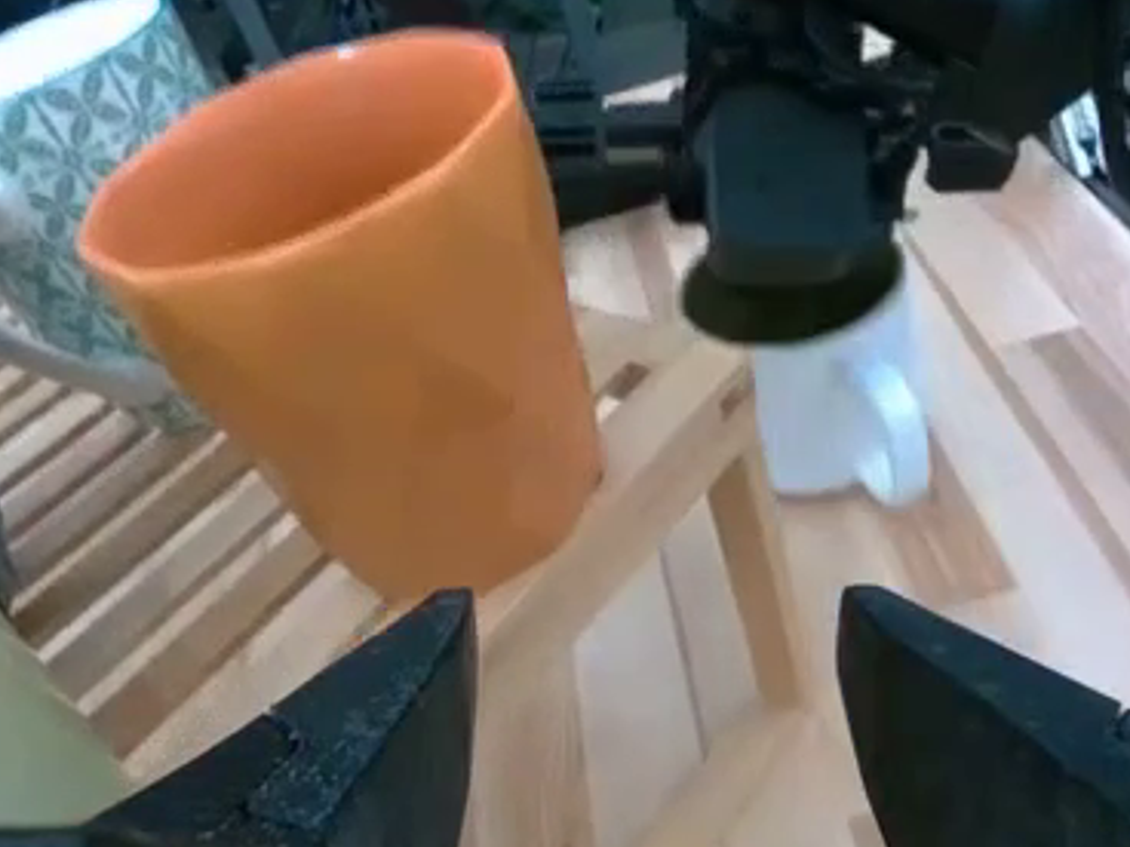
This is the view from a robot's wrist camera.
Does the orange mug span less than 0.05 meters in width?
A) No
B) Yes
A
Vertical direction only, in the image: which way is the orange mug from the handle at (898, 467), up or down?
A) down
B) up
B
To reach where the orange mug sits, must the handle move closer to the camera or farther from the camera?
A) closer
B) farther
A
